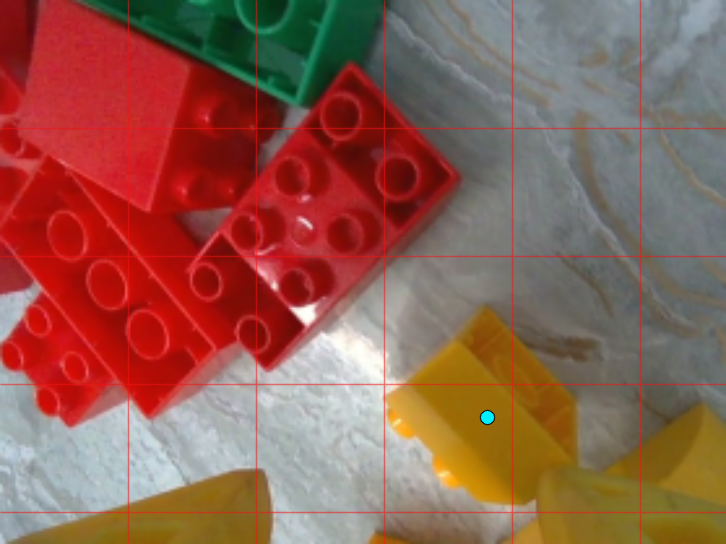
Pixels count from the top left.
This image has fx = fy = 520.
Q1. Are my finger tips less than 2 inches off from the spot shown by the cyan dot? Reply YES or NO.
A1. YES.

